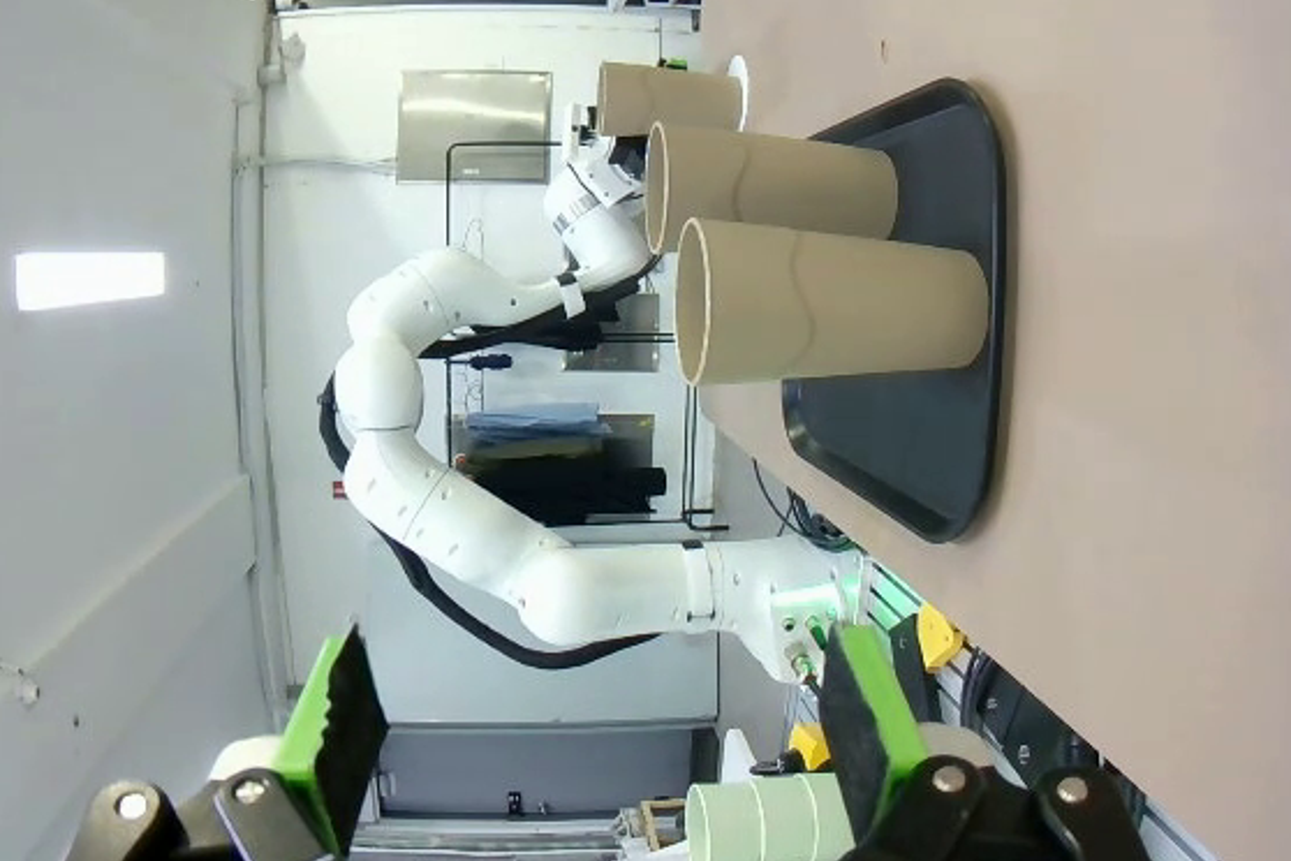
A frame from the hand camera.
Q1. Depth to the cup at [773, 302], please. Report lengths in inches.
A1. 15.3

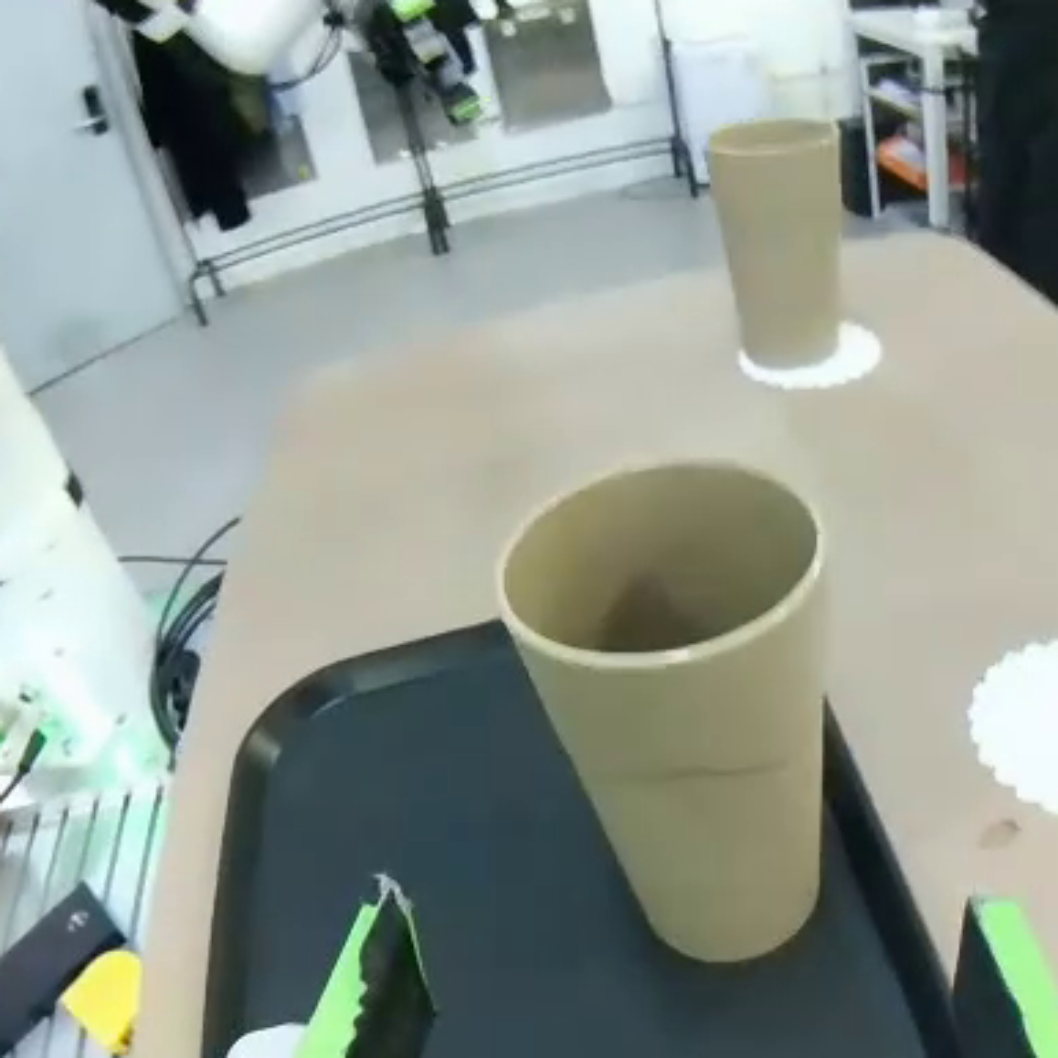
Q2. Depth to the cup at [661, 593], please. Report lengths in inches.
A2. 11.7

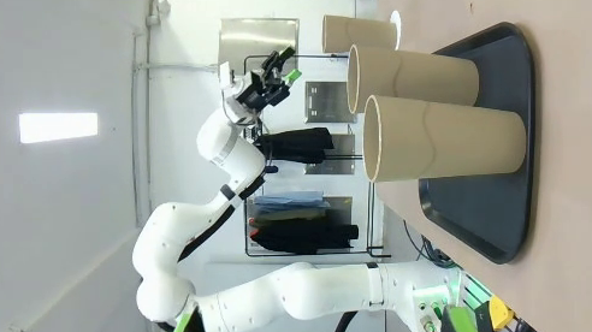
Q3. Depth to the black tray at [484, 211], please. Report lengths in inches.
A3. 20.0

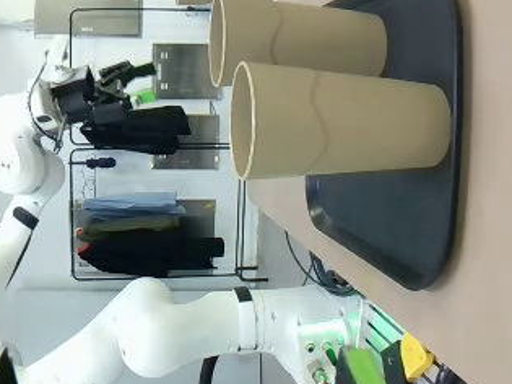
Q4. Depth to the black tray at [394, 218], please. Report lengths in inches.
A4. 20.0

